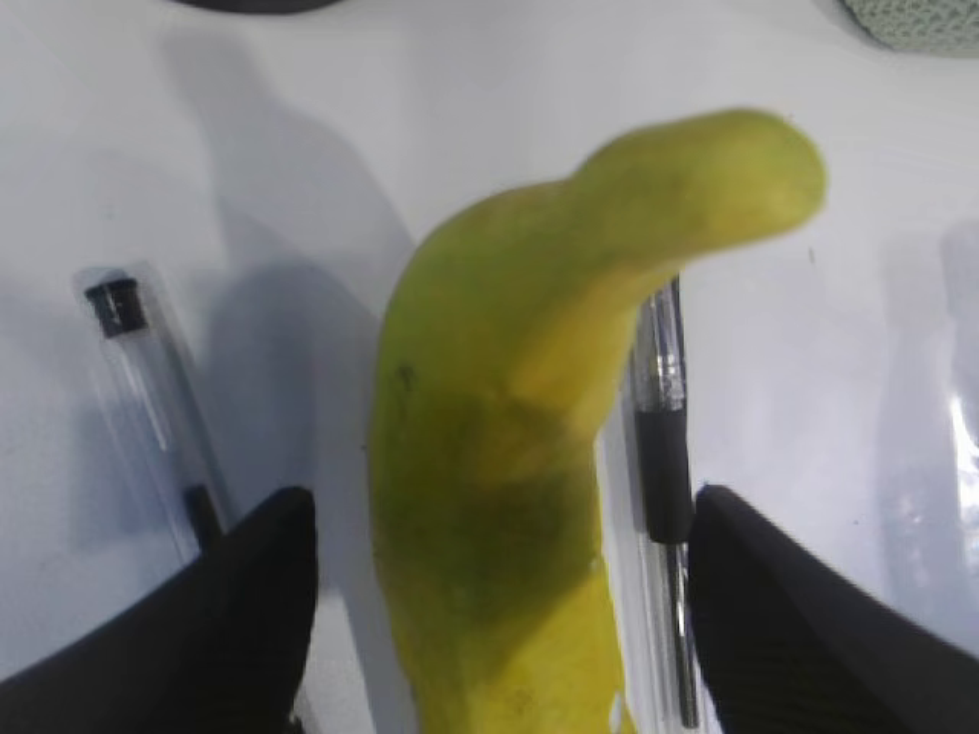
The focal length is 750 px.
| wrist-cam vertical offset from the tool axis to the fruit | Up: 0.045 m |
